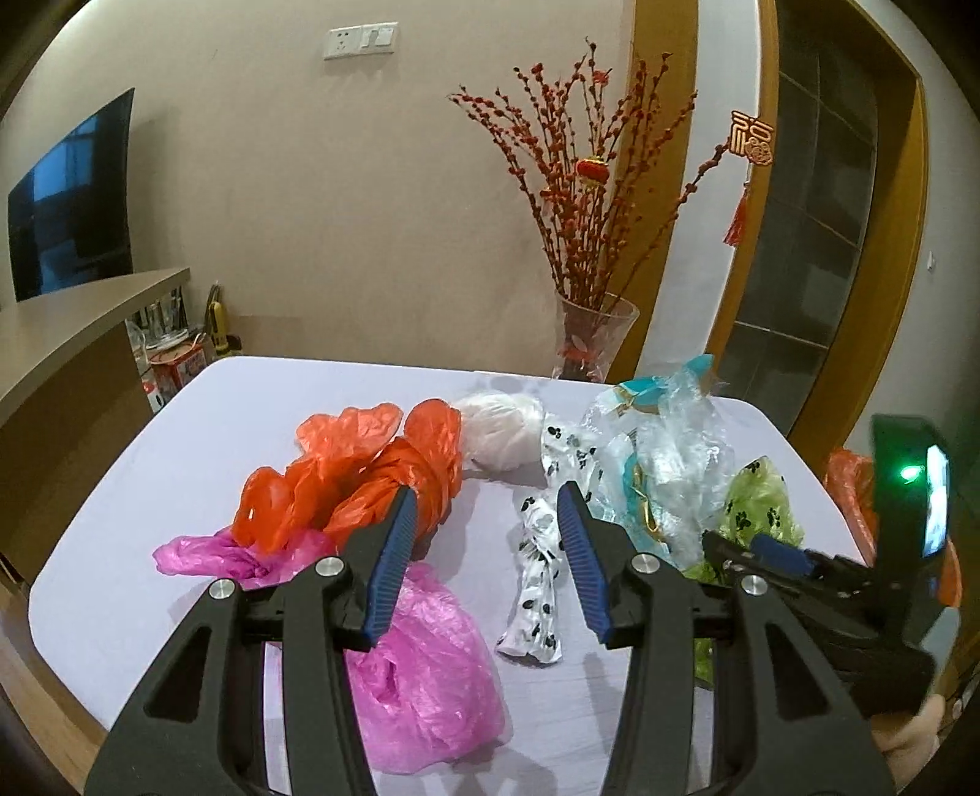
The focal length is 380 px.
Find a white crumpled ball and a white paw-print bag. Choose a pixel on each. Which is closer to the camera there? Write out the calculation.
White crumpled ball: at (498, 430), depth ~ 25.8 cm
White paw-print bag: at (540, 575), depth ~ 18.4 cm
Comparison: 18.4 < 25.8
Answer: white paw-print bag
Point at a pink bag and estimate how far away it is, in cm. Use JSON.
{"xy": [422, 667], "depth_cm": 13.0}
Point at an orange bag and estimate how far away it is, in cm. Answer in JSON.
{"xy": [367, 477], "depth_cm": 18.5}
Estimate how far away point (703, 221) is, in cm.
73.0
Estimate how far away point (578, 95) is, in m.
0.595
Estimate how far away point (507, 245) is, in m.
0.811
